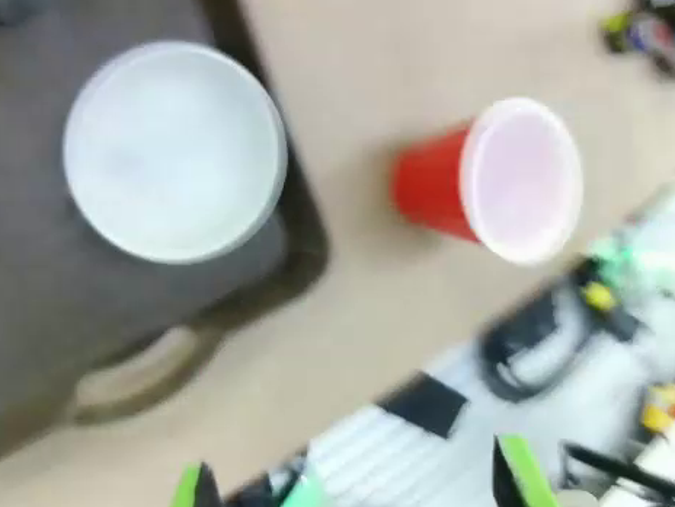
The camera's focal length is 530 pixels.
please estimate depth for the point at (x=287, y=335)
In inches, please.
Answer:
14.2
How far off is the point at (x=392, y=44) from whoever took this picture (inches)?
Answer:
14.3
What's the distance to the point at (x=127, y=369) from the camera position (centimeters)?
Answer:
30.0
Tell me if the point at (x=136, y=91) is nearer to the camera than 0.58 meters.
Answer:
yes
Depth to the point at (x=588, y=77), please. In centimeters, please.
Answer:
47.0
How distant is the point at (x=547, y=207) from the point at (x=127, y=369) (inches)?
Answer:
11.3
